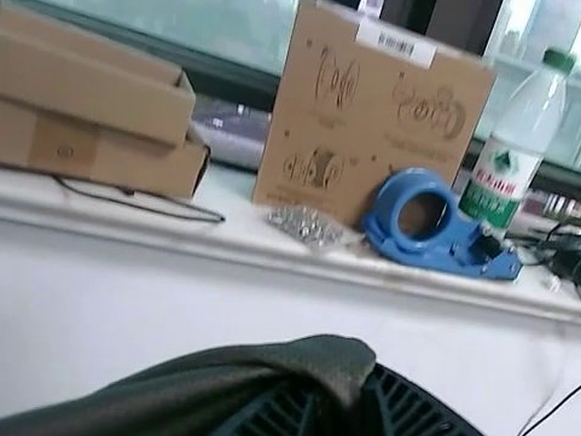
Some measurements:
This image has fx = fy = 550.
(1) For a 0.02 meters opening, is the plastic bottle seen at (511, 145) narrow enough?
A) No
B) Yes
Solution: A)
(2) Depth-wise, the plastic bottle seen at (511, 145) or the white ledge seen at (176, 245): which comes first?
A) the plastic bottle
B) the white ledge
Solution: B)
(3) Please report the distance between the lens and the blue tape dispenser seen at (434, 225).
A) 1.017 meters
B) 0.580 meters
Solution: B)
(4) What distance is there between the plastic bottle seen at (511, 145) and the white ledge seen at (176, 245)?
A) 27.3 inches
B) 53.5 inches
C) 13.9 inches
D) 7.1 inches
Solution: C)
